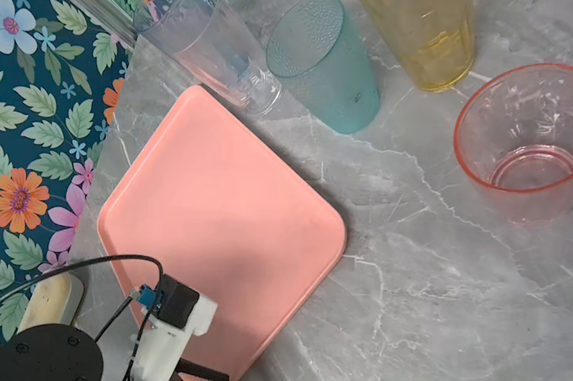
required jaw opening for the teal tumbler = 7.5cm.
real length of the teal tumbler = 12.6cm.
